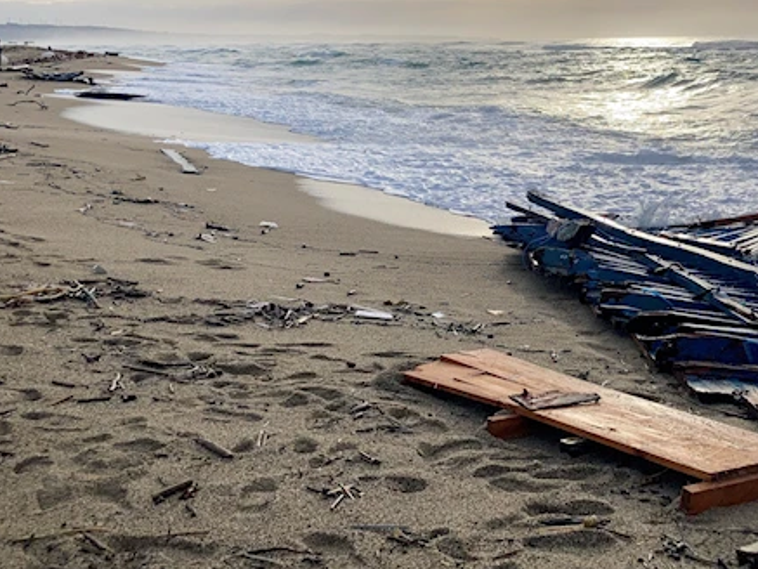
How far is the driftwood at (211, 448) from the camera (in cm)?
398.3
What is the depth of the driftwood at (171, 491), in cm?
357.3
